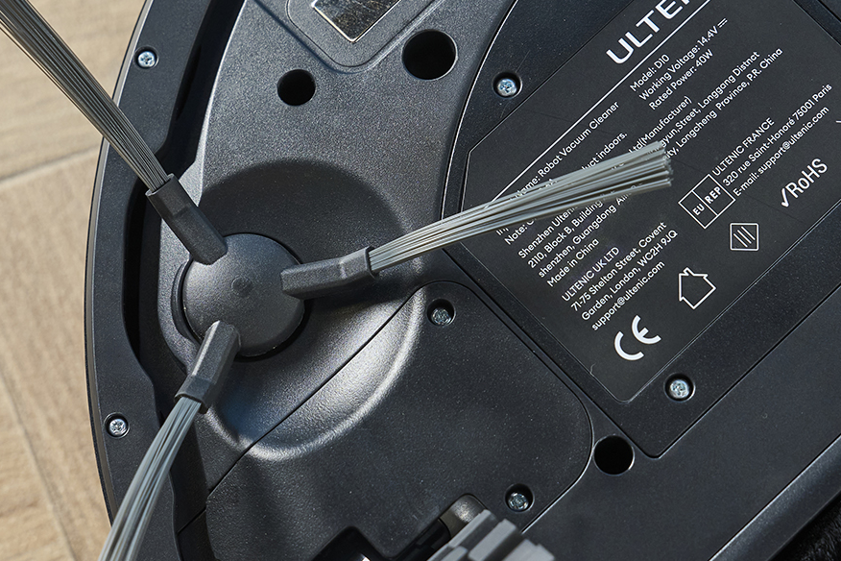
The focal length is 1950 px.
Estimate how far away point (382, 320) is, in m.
0.38
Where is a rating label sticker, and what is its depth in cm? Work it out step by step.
Location: (721, 142)
Edge pixels: (540, 319), (809, 20)
Size in pixels = √((809 - 540)² + (319 - 20)²) = 402 px
True size ≈ 7.8 cm
Distance = focal length · true size / size in pixels = 1950 · 7.8 / 402 = 37.8 cm
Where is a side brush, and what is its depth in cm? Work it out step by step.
Location: (489, 219)
Edge pixels: (282, 289), (669, 157)
Size in pixels = √((669 - 282)² + (289 - 157)²) = 409 px
True size ≈ 7.4 cm
Distance = focal length · true size / size in pixels = 1950 · 7.4 / 409 = 35.3 cm
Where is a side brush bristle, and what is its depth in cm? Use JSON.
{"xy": [126, 541], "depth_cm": 33.7}
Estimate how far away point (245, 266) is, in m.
0.38
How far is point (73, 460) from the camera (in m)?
0.47
